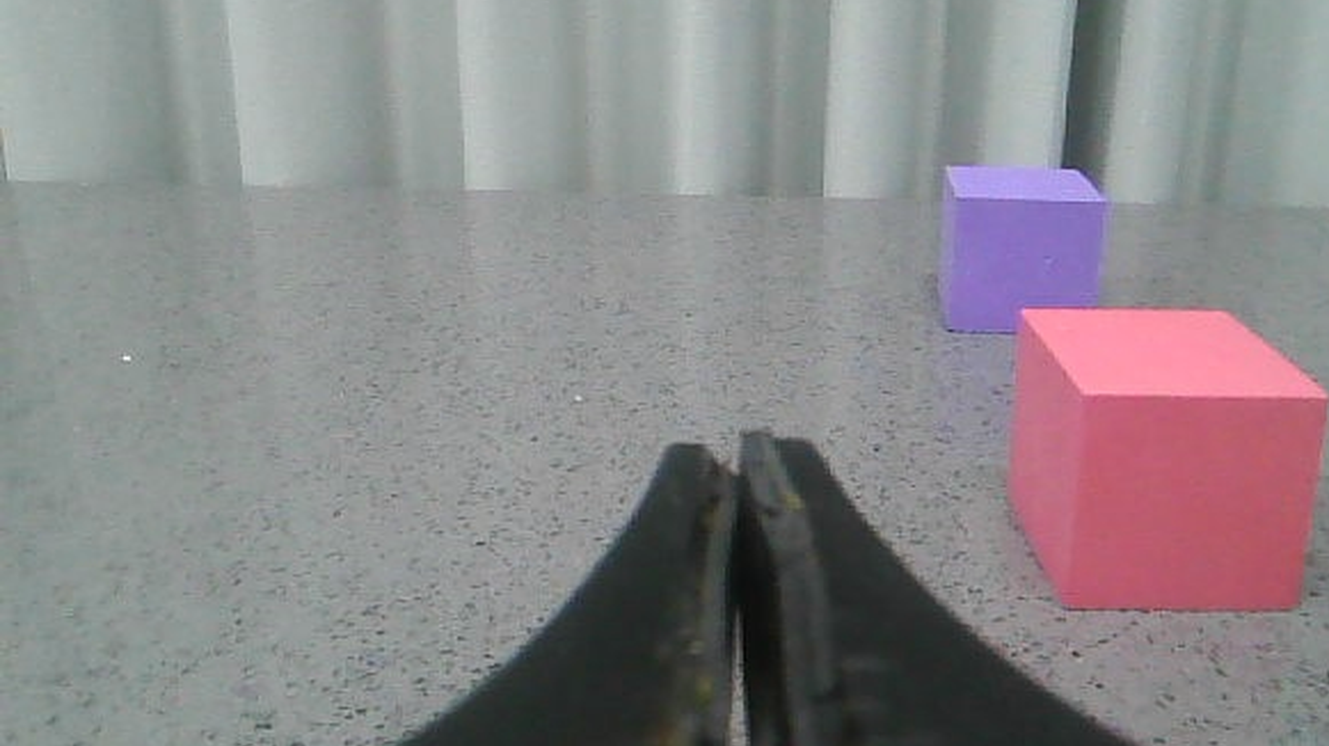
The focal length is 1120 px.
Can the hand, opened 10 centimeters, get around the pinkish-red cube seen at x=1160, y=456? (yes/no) yes
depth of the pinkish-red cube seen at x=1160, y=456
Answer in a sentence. The pinkish-red cube seen at x=1160, y=456 has a depth from the camera of 278 millimeters.
